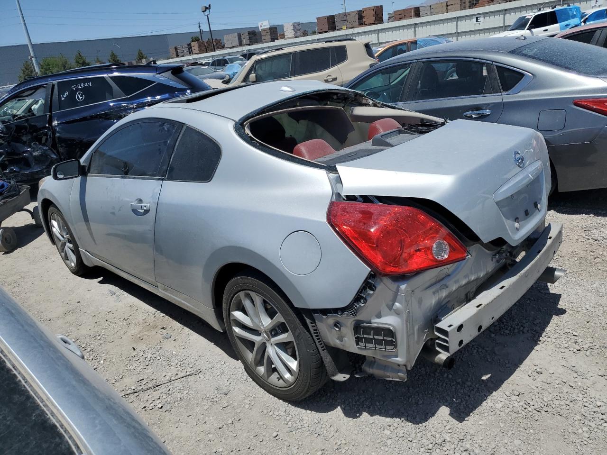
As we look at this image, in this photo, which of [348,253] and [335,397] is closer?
[348,253]

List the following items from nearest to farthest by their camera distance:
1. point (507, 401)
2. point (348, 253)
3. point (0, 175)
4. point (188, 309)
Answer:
point (348, 253) < point (507, 401) < point (188, 309) < point (0, 175)

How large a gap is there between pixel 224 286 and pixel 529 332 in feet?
6.14

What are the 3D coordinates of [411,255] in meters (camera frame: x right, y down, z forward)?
(0.46, 0.12, 2.10)

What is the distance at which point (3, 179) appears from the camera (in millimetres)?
6324

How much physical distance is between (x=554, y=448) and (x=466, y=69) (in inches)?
146

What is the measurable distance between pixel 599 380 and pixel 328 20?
43.1 metres

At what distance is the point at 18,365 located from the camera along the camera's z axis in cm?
150

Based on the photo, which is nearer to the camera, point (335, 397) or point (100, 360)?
point (335, 397)

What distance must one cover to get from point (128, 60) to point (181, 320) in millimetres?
82231

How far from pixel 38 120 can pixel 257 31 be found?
48.4 m

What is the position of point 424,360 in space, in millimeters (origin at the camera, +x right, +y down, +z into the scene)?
(712, 785, 2920)

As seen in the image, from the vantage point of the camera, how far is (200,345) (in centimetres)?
340

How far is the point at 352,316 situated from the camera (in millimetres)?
2188

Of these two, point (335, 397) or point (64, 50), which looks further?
point (64, 50)

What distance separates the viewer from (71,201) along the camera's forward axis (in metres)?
4.11

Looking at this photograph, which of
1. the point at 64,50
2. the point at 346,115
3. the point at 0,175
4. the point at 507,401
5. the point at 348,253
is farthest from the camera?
the point at 64,50

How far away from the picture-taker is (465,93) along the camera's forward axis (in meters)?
4.88

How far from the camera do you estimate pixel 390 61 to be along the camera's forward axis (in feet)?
18.4

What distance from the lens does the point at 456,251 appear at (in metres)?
2.21

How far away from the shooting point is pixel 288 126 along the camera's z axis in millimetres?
3617

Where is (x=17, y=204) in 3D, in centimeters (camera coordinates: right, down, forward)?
(-354, -29, 612)

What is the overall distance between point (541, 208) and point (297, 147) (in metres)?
1.42
